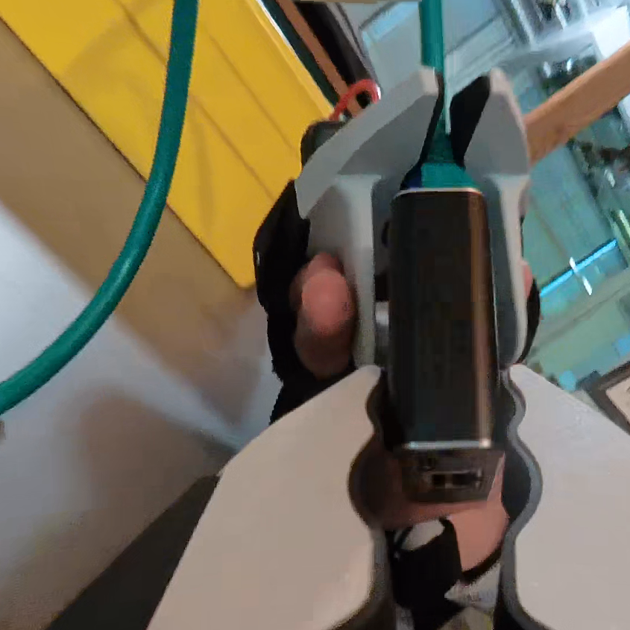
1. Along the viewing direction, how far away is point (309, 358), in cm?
17.1 centimetres
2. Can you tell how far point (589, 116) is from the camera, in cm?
274.8 centimetres
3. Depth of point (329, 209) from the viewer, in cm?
16.3 centimetres
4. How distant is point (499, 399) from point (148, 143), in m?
0.297 metres
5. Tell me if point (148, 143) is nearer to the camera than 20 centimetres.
no
